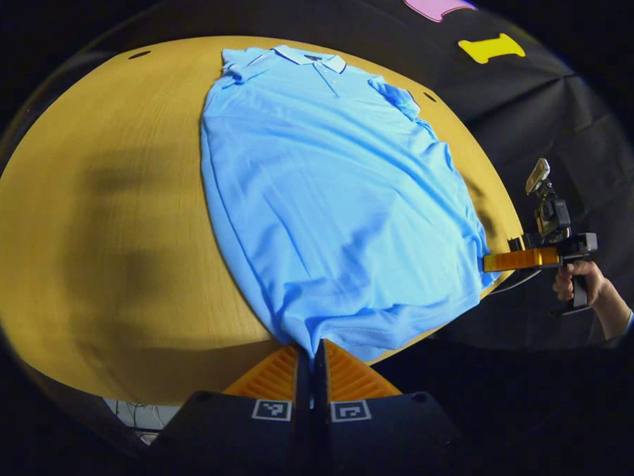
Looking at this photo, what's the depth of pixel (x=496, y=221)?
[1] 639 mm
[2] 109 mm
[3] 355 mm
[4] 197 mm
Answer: 3
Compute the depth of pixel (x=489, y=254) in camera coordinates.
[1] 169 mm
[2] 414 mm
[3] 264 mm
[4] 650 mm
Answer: 3
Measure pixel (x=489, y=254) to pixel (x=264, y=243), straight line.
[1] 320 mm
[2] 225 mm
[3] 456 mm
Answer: 1
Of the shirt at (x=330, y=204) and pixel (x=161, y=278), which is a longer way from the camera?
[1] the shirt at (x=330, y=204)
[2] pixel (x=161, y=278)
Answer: 1
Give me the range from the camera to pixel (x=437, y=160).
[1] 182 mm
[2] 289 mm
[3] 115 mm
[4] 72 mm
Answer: 2
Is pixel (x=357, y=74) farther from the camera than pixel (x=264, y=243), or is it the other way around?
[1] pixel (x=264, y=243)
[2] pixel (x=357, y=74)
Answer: 2
